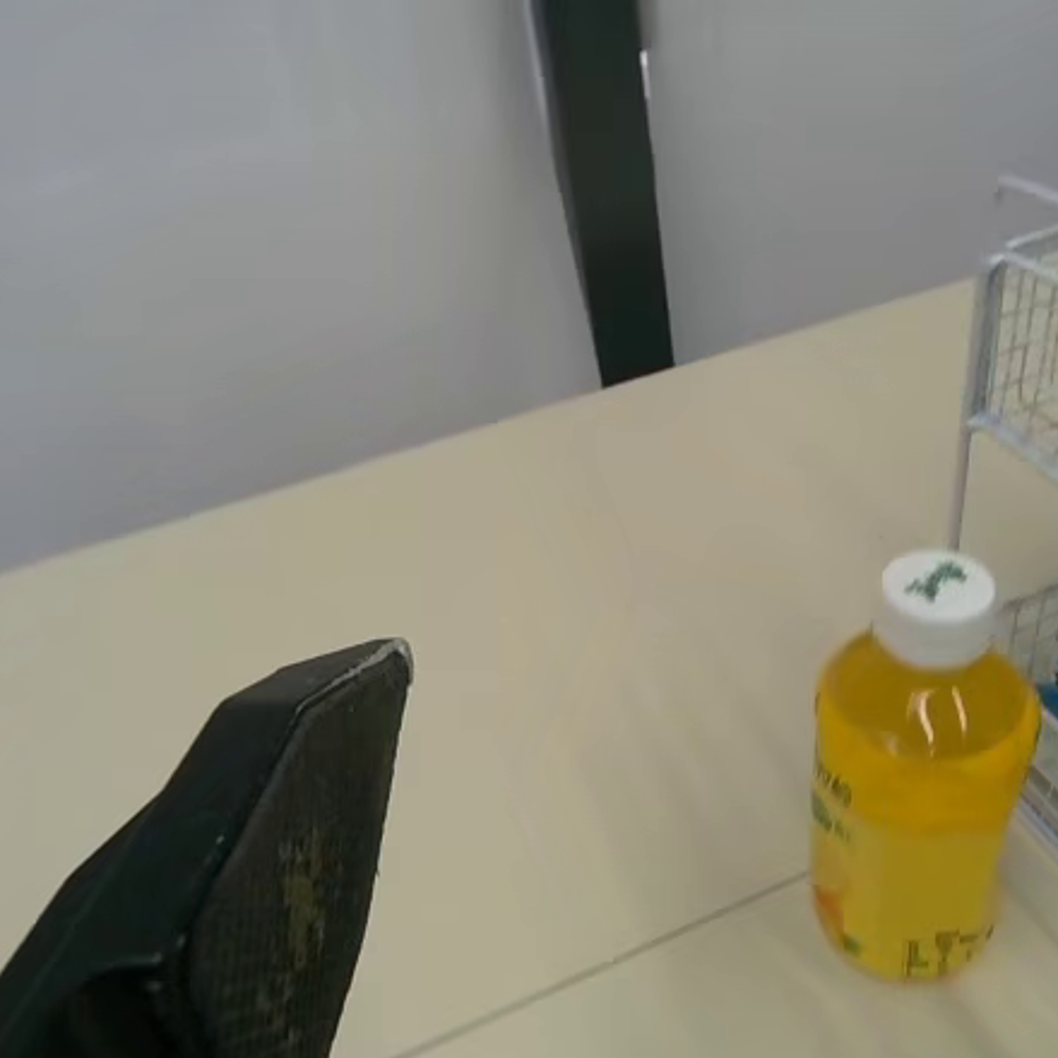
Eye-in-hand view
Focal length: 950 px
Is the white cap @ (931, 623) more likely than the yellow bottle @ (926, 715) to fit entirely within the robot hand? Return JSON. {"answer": "yes"}
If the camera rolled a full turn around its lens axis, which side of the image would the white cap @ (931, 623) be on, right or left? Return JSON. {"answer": "right"}
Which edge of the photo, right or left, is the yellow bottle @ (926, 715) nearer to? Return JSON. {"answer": "right"}
